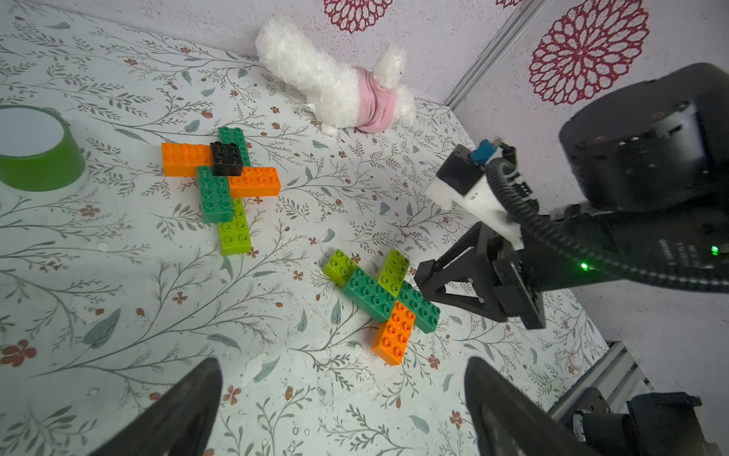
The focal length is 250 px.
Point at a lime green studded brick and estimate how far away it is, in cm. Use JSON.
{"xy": [391, 276], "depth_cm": 34.4}
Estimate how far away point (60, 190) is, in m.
0.262
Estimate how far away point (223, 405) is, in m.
0.234
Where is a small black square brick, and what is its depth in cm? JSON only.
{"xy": [226, 152], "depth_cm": 30.7}
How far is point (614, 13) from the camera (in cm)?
53.4
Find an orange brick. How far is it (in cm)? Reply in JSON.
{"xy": [393, 334], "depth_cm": 30.5}
